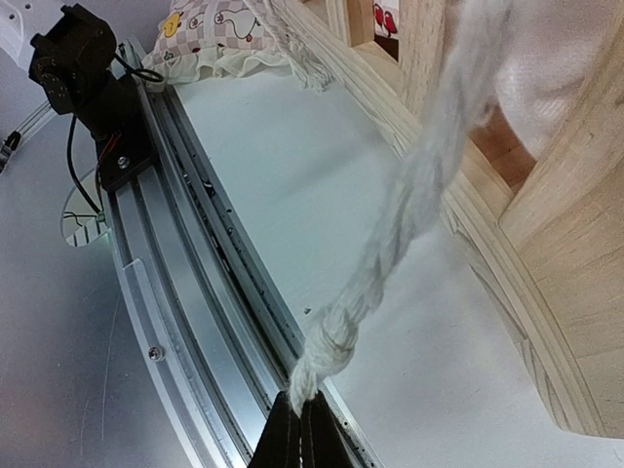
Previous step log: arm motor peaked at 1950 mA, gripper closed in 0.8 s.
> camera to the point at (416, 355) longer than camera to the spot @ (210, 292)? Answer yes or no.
no
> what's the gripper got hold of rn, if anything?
The end of a white rope
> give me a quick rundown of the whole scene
A dark gripper at the bottom is on the end of a twisted white rope that runs up toward the top right. Metal rails and a black device with cables are on the left, next to a white surface. A pale wooden frame is on the right, and a patterned, frilly-edged fabric item is at the top.
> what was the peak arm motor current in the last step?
1950 mA
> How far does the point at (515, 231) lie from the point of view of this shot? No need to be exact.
~10 cm
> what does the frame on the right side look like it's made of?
Light, unfinished-looking wood
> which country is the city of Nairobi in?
Kenya
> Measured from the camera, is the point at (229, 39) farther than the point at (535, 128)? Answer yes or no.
yes
